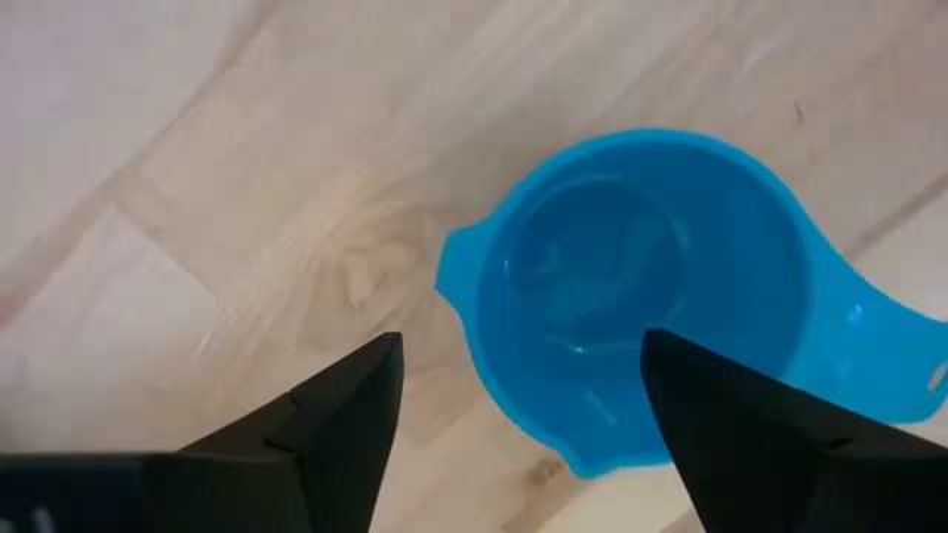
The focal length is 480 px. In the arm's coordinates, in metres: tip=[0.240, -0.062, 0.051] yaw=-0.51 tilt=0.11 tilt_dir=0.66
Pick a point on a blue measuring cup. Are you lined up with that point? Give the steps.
Blue measuring cup: at (649, 234)
Spot straight below the gripper: (507, 310)
Error right in the image ≈ 0.049 m
Error up in the image ≈ 0.018 m
Image right, in the arm's axes = (cos(yaw), sin(yaw)) = (cos(-0.51), sin(-0.51)) = (0.873, -0.488)
Image up, in the arm's axes = (-sin(yaw), cos(yaw)) = (0.488, 0.873)
Move = error right · image right + error up · image up = 0.049 · (0.873, -0.488) + 0.018 · (0.488, 0.873) = (0.052, -0.008) m
Target = tip + move = (0.240, -0.062) + (0.052, -0.008) = (0.292, -0.070) m
Length of the move = √(0.052² + (-0.008)²) = 0.053 m
Lined up (within 0.02 m)? 0.053 ≥ 0.02, so no
